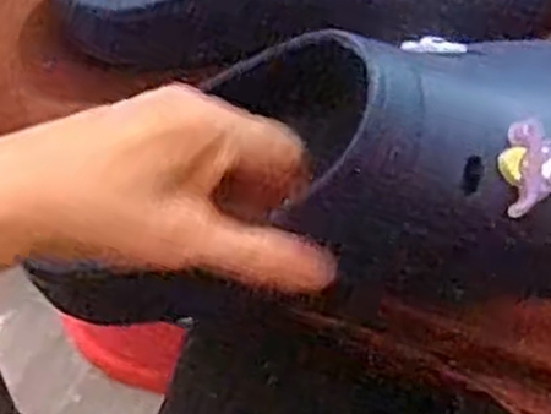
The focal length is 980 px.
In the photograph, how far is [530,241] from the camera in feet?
1.341

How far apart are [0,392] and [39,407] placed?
0.058 metres

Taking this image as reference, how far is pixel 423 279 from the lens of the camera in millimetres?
421

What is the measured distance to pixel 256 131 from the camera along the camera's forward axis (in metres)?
0.371

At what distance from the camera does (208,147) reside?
36.0cm

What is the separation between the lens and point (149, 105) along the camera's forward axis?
1.192ft

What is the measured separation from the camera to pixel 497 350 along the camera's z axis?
413mm

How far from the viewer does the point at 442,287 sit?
420 millimetres

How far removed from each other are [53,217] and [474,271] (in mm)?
178

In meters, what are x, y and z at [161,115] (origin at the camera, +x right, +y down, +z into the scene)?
(-0.042, -0.034, 0.359)

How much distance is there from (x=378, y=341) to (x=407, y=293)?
0.080 ft

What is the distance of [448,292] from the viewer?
42.0 centimetres

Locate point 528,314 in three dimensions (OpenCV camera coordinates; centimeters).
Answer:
(10.5, 4.4, 40.9)

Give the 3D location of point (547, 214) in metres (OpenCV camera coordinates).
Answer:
(0.113, 0.003, 0.407)

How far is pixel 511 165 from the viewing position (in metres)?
0.364

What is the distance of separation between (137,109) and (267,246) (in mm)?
70

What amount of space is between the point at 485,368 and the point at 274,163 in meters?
0.128

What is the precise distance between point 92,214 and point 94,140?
0.026 meters
